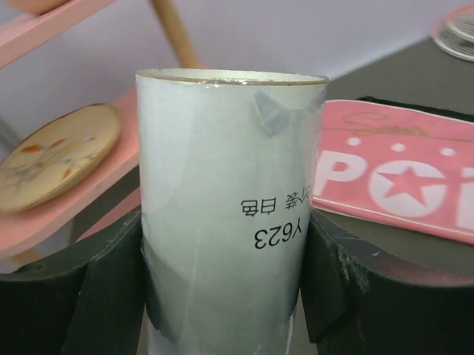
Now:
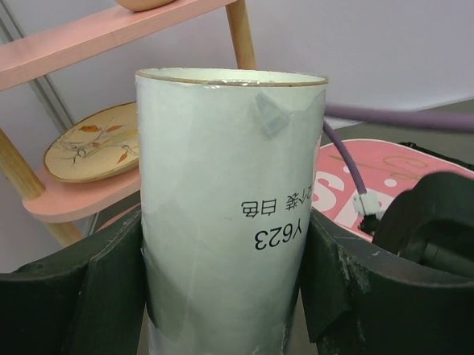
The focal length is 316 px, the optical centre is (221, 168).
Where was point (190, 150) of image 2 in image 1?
moved
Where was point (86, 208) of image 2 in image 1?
[36, 236]
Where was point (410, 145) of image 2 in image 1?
[368, 99]
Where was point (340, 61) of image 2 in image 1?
[285, 26]
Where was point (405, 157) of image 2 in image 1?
[364, 112]
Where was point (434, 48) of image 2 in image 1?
out of view
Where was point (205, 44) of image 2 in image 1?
[141, 35]
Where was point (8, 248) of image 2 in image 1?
out of view
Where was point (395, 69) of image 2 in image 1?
[342, 24]
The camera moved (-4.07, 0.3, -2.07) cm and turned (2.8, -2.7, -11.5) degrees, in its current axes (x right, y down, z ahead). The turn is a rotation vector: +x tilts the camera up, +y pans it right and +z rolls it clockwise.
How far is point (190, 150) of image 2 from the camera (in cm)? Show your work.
Match in image 1: it moved, so can't triangulate
Depth ≈ 8.0 cm
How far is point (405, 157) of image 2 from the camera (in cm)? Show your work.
Match in image 1: (364, 112)
Lens distortion: small
Without the rotation = (364, 112) rotated by (-2.8, 2.7, 11.5) degrees = (388, 158)
Parallax in x = 388 - 405 = -17 px
Pixels from centre = 388 - 221 = 167 px
Depth = (focal length × move right - pixels from centre × move ahead) / parallax = (316 × (-4.07) - 167 × (-2.07)) / (-17) = (-1286.12 - (-345.69)) / (-17) = -940.43 / (-17) = 55.3 cm
